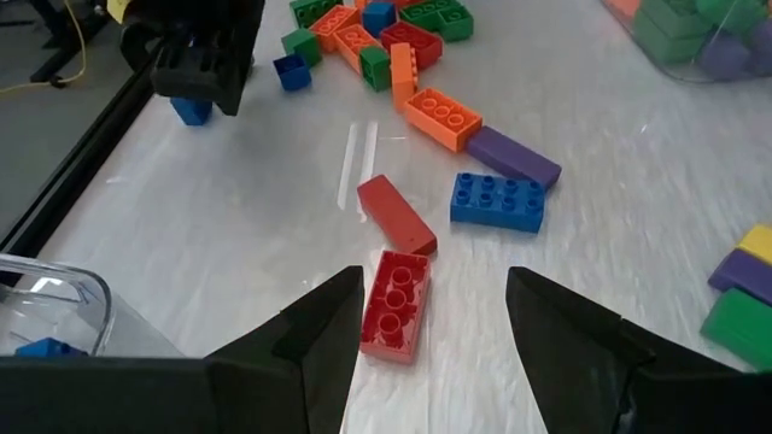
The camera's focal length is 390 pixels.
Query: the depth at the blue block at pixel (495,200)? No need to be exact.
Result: about 277 millimetres
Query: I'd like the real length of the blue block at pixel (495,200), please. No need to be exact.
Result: about 62 millimetres
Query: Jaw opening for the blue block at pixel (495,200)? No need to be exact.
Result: about 36 millimetres
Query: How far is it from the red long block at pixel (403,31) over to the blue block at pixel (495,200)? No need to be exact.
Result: about 245 millimetres
